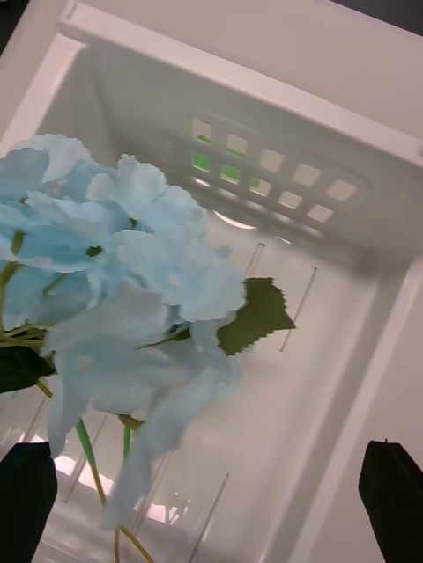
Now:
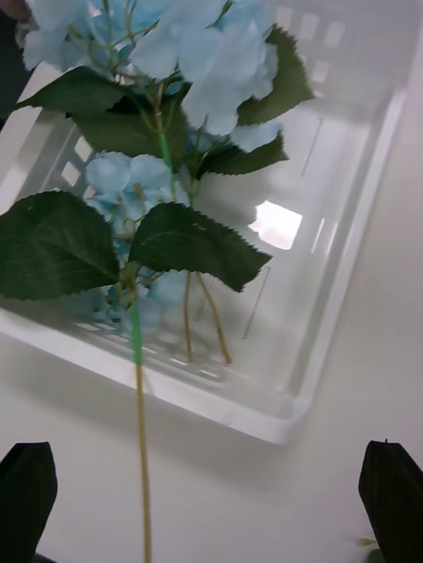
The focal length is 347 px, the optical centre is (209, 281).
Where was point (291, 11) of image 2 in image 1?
[282, 156]
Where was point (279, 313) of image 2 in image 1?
[237, 530]
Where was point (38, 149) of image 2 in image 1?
out of view
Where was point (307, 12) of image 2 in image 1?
[305, 162]
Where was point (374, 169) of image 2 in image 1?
[374, 367]
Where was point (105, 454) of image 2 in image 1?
out of view
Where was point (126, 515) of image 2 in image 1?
out of view
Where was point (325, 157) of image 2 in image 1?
[315, 323]
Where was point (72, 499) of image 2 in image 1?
out of view
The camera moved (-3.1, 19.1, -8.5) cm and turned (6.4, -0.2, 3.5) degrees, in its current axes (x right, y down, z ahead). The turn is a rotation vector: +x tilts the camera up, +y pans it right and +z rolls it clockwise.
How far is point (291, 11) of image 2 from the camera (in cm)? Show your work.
Match in image 1: (282, 156)
Lens distortion: too large to triangulate
Estimated depth ≈ 31.3 cm
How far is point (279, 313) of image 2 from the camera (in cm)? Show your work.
Match in image 1: (237, 530)
Lens distortion: small
With the camera's turn undone = (237, 530) rotated by (-6.4, 0.2, -3.5) degrees = (259, 592)
Disparity in y = 592 - 313 = 279 px
Pixels from centre = 592 - 281 = 311 px
Depth = (focal length * move down - pixels from centre * move ahead) / disparity = (347 * 19.1 - 311 * (-8.5)) / 279 = (6627.7 - (-2643.5)) / 279 = 9271.2 / 279 = 33.2 cm
